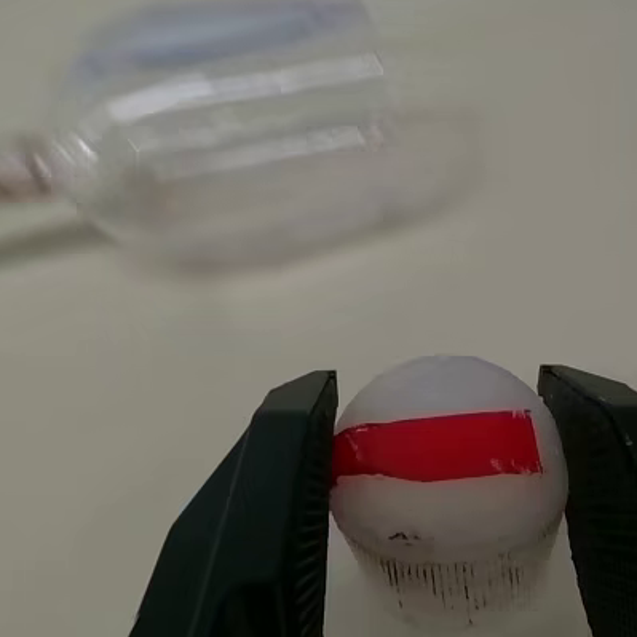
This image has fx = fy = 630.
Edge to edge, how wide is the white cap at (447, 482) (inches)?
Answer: 1 inch
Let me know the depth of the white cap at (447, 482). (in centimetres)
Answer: 7 centimetres
